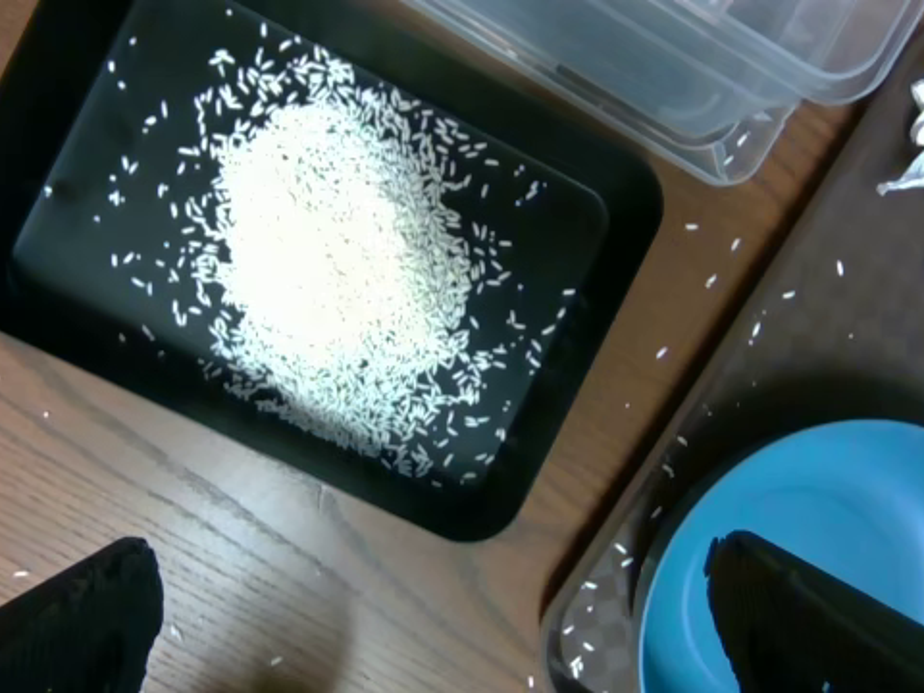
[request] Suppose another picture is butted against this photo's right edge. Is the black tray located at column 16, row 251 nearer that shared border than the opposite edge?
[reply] No.
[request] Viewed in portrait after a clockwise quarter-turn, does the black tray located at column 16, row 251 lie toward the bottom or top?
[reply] Top.
